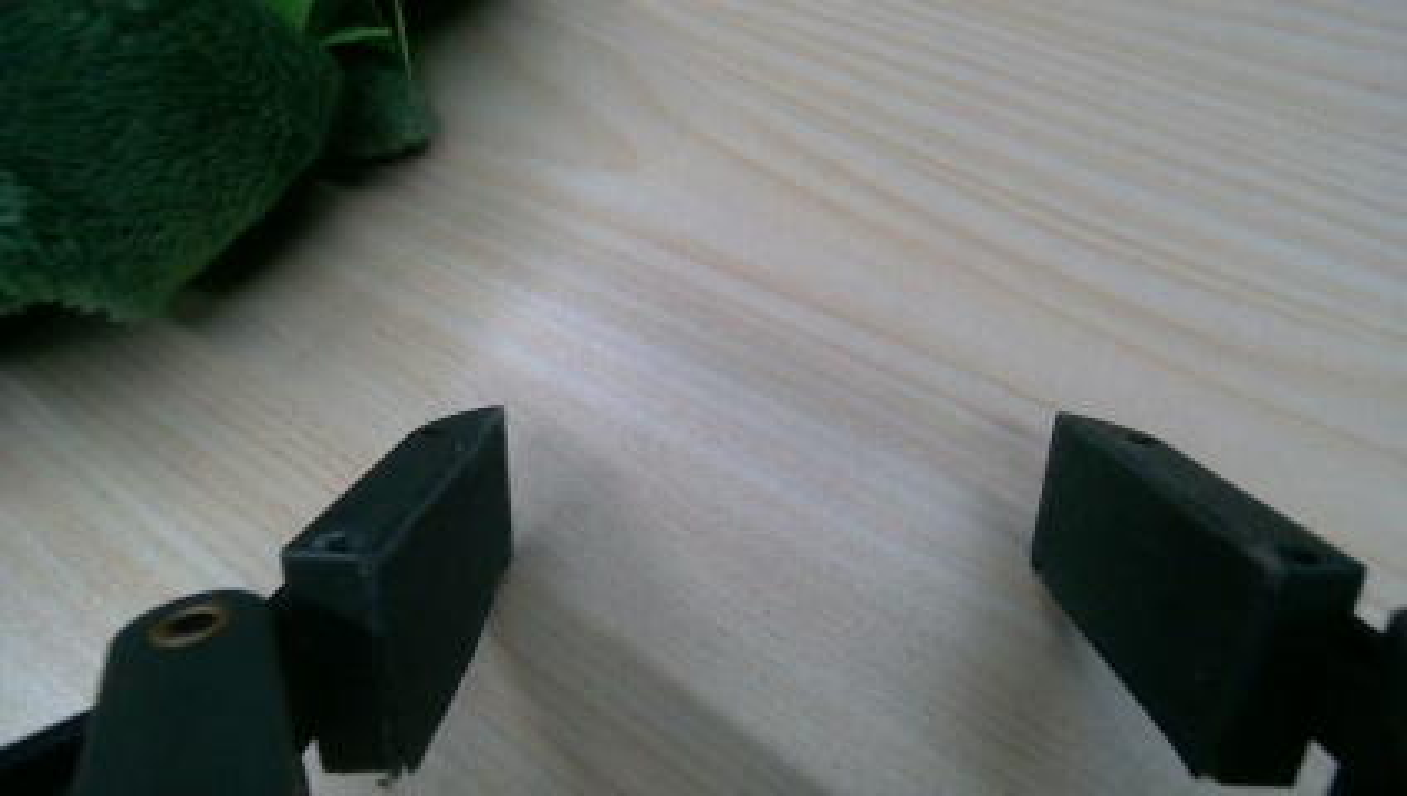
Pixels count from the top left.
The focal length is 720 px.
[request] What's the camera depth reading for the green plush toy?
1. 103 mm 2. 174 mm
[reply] 1
